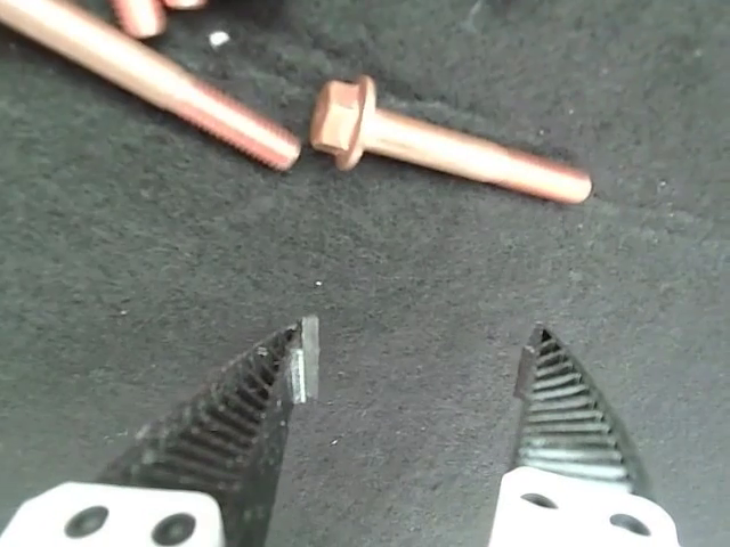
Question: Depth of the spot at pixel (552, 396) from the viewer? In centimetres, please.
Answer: 9.9 cm

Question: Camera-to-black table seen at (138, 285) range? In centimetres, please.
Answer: 14.3 cm

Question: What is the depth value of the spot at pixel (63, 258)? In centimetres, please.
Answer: 13.8 cm

